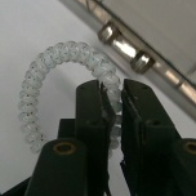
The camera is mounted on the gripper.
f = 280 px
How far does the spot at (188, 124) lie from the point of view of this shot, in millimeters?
About 168 mm.

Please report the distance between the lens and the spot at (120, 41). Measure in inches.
Somewhere near 6.3 in.

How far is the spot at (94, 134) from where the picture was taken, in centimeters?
Its depth is about 7.6 cm.

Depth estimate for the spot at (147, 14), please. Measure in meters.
I'd estimate 0.178 m.

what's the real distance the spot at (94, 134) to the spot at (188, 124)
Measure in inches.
My estimate is 4.2 in.

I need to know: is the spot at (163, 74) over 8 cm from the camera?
yep

